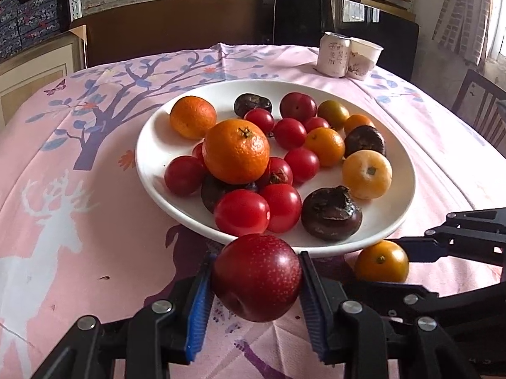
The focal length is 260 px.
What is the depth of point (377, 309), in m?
0.12
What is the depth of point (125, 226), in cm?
17.9
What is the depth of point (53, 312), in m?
0.12
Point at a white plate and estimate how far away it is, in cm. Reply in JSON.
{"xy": [159, 144], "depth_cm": 22.0}
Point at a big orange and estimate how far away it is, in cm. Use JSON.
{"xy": [235, 148], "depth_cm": 15.1}
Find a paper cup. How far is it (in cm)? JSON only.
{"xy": [364, 53], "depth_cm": 42.8}
